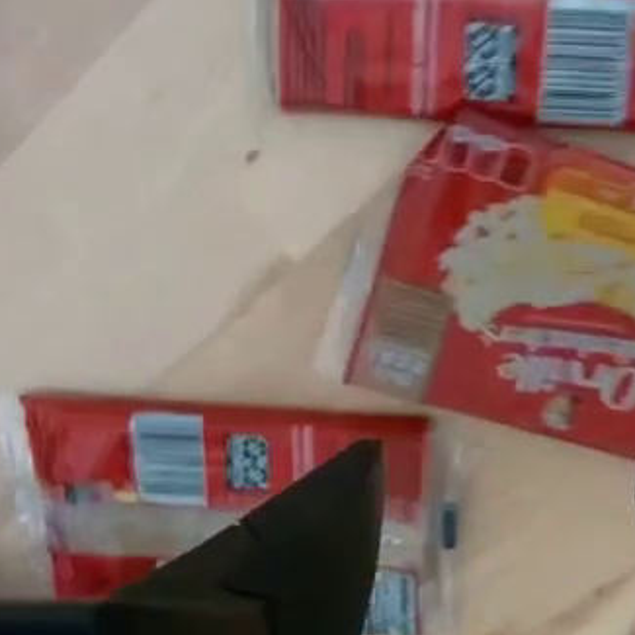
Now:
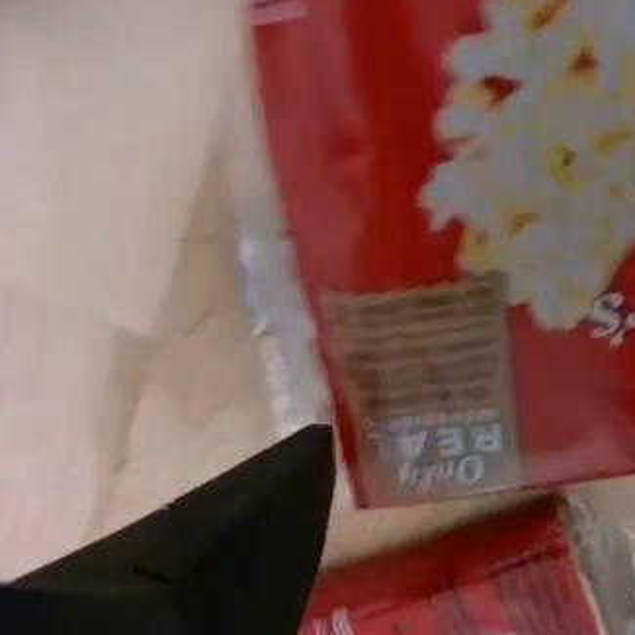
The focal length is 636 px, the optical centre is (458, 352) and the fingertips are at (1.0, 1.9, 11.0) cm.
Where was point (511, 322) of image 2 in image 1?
[449, 320]
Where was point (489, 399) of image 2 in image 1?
[426, 348]
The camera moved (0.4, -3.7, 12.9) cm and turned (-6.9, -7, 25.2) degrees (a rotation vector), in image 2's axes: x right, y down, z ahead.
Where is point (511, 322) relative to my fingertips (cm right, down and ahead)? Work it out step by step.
Match in image 1: (449, 320)
Lens distortion: small
Corrected for the turn = (449, 320) rotated by (6.9, 7, -25.2) degrees = (495, 234)
Parallax in y = 234 - 322 = -88 px
Pixels from centre = 234 - 352 = -118 px
Depth = (focal length * move down - pixels from centre * move ahead) / parallax = (636 * (-3.7) - (-118) * 12.9) / (-88) = (-2353.2 - (-1522.2)) / (-88) = -831 / (-88) = 9.4 cm
Right of the camera = (x - centre x) * depth / focal length = (511 - 458) * 9.4 / 636 = 0.8 cm
Down from the camera = (y - centre y) * depth / focal length = (322 - 352) * 9.4 / 636 = -0.4 cm
From the fingertips = (right, down, depth) - fingertips = (0.8, -0.4, 9.4) - (1.0, 1.9, 11.0) = (-0.2, -2.3, -1.6) cm
Between the fingers? no
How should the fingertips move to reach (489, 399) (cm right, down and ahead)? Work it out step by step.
Match in image 1: (426, 348)
Lens distortion: small
Corrected for the turn = (426, 348) rotated by (6.9, 7, -25.2) degrees = (486, 271)
Parallax in y = 271 - 399 = -128 px
Pixels from centre = 271 - 352 = -81 px
Depth = (focal length * move down - pixels from centre * move ahead) / parallax = (636 * (-3.7) - (-81) * 12.9) / (-128) = (-2353.2 - (-1044.9)) / (-128) = -1308.3 / (-128) = 10.2 cm
Right of the camera = (x - centre x) * depth / focal length = (489 - 458) * 10.2 / 636 = 0.5 cm
Down from the camera = (y - centre y) * depth / focal length = (399 - 352) * 10.2 / 636 = 0.8 cm
From the fingertips = (right, down, depth) - fingertips = (0.5, 0.8, 10.2) - (1.0, 1.9, 11.0) = (-0.5, -1.1, -0.8) cm
Between the fingers? maybe
